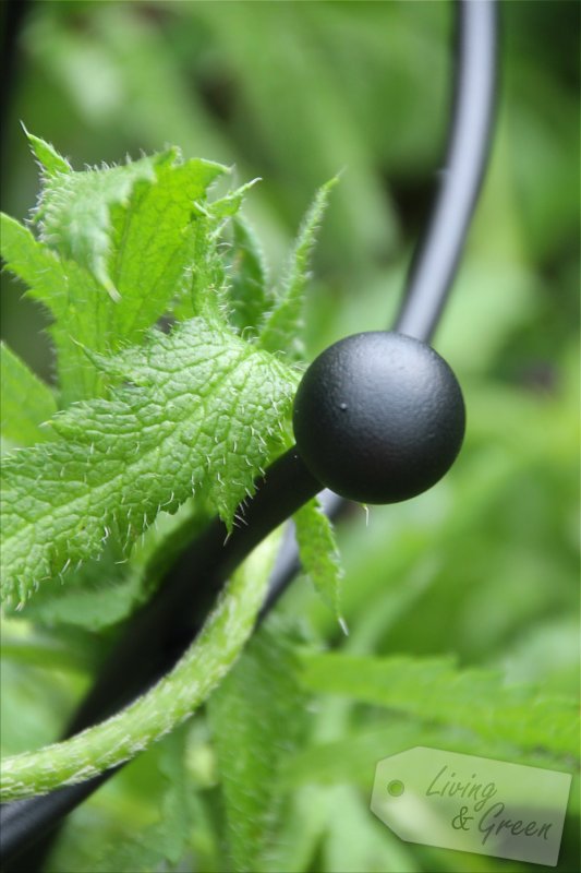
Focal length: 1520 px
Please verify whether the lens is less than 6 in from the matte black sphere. No
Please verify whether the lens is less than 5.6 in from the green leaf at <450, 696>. No
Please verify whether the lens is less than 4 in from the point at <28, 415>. No
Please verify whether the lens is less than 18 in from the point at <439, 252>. Yes
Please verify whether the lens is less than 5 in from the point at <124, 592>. No
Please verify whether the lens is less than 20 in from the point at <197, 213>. Yes
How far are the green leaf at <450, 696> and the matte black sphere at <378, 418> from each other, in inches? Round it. Roughly 4 in
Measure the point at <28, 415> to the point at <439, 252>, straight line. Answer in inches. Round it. Roughly 4 in
